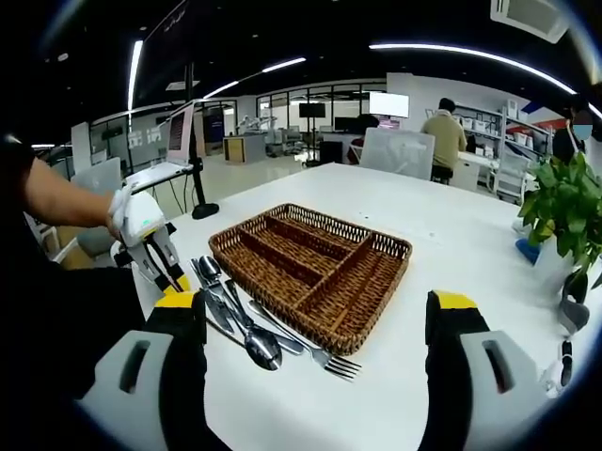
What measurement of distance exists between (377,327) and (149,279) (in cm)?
36.1

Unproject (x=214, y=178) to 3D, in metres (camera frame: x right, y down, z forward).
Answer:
(-2.123, -0.707, 3.981)

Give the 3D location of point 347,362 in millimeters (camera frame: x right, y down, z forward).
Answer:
(47, 199, 201)

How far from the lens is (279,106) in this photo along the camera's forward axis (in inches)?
216.19

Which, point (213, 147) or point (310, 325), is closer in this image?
point (310, 325)

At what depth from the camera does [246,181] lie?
3.65m

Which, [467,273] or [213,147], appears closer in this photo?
[467,273]

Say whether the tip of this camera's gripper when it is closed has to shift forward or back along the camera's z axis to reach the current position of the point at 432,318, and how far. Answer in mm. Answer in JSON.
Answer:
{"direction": "back", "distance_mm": 52}

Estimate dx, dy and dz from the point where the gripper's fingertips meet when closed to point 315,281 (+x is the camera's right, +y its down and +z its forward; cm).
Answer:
(-0.5, 6.4, 19.0)

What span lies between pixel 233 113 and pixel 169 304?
6663 mm

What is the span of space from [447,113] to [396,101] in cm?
120.3

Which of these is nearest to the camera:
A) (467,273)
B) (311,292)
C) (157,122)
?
(311,292)

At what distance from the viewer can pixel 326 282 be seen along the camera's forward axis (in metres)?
0.30

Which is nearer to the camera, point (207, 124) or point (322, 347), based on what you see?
point (322, 347)

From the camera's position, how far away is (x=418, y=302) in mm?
288

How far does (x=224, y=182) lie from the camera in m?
3.66

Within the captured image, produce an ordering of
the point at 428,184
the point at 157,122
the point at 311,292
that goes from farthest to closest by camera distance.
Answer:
the point at 157,122, the point at 428,184, the point at 311,292

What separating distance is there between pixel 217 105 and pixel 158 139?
7.101 ft

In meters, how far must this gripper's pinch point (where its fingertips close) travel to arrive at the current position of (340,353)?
0.16

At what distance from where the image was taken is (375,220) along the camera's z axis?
58.0cm

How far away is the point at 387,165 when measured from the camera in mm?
1125

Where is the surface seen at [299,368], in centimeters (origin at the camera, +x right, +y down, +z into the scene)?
(-1.5, 20.4, 19.5)

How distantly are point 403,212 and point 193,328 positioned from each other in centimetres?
67.5

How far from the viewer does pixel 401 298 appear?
0.30m

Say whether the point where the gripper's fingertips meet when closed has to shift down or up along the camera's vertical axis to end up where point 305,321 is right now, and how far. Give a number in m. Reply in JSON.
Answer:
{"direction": "down", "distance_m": 0.089}

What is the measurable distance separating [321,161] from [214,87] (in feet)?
13.10

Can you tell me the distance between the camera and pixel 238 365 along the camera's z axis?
190 mm
